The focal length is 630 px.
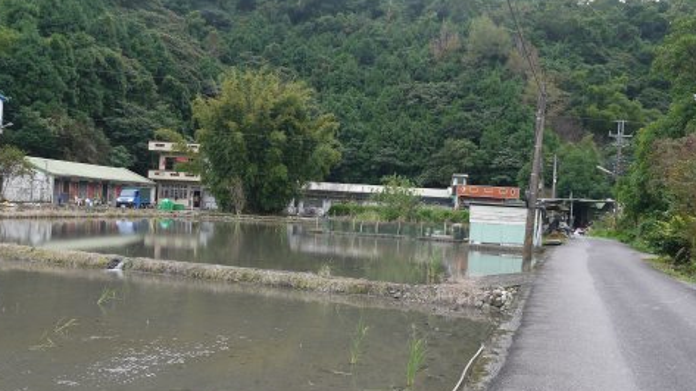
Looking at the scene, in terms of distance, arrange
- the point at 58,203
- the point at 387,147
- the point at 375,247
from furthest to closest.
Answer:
the point at 387,147 → the point at 58,203 → the point at 375,247

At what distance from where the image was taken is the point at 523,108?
219 feet

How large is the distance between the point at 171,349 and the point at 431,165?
5881 cm

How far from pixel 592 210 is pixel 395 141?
20579mm

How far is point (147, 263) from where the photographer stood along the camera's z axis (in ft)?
45.7

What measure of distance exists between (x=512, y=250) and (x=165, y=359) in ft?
70.7

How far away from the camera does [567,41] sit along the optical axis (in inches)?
3037

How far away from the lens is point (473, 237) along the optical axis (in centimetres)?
2887

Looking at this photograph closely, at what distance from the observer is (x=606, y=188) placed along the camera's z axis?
59.9 m

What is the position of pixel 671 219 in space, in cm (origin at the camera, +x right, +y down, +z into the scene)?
(1016, 77, 2025)

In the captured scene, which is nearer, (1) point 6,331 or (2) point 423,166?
(1) point 6,331

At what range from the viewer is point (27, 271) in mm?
13103

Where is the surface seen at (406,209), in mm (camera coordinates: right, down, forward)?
(3706, 888, 40189)

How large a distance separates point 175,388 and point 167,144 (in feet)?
177

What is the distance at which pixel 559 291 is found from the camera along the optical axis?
12.4 meters

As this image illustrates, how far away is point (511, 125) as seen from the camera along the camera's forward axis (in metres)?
65.1

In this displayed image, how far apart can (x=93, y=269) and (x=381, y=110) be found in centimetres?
6034

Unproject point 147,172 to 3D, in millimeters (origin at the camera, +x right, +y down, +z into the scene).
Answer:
(-18739, -2136, 58915)

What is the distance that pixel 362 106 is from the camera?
74.0 metres

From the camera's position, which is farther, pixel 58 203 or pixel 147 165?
pixel 147 165

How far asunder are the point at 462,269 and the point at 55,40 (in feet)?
155

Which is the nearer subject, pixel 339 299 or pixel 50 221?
pixel 339 299

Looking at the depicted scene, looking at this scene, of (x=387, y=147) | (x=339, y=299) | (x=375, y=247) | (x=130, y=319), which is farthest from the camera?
(x=387, y=147)
